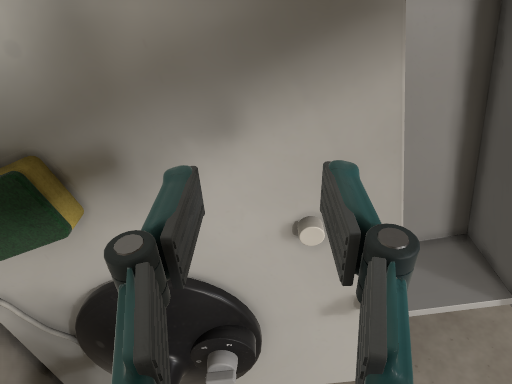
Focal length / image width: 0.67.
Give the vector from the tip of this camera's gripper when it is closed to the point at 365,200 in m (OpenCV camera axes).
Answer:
(0.035, -0.003, -0.020)

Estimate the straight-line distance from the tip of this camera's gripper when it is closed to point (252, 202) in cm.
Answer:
16.1

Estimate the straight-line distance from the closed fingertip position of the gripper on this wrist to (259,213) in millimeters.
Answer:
168

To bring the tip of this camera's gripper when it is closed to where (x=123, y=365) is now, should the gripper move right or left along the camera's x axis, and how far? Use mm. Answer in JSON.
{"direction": "left", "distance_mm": 32}

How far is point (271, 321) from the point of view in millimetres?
391

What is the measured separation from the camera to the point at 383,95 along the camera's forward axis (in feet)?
0.800

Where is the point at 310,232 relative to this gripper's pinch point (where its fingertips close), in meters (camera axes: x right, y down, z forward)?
(0.044, 0.029, 0.160)

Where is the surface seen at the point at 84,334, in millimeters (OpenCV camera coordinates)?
(-187, 155, 379)

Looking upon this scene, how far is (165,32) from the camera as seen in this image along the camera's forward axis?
0.223 metres

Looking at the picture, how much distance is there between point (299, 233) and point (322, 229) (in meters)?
0.020

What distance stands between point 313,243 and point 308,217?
0.023 m

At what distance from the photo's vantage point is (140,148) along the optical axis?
270 millimetres

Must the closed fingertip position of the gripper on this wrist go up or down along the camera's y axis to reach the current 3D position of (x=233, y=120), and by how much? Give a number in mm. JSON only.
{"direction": "up", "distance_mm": 58}

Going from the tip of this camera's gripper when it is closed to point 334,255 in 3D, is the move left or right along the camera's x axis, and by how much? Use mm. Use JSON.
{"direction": "right", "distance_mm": 26}

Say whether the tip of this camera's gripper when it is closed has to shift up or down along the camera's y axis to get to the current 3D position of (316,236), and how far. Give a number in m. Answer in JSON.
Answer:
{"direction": "down", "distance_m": 0.033}

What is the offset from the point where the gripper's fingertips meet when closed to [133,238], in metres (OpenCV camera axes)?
(-0.038, 0.008, -0.033)

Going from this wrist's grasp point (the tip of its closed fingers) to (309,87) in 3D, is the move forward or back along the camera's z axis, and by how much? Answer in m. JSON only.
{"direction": "forward", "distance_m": 0.105}

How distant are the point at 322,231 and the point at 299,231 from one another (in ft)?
0.064

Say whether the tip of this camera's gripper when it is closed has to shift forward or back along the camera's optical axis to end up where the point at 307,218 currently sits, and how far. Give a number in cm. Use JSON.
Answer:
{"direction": "forward", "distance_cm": 16.6}

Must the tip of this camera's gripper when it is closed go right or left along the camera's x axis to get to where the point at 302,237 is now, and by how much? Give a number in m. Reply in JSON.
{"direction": "right", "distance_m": 0.038}
